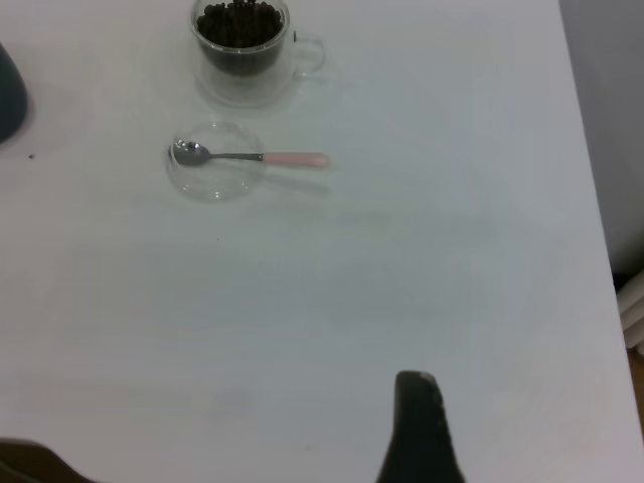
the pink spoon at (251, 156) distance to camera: 554 millimeters.
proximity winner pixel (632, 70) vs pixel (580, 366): Pixel (580, 366).
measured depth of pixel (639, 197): 1066 millimeters.
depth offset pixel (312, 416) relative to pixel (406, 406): 343 millimeters.
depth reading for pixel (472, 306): 501 millimeters.
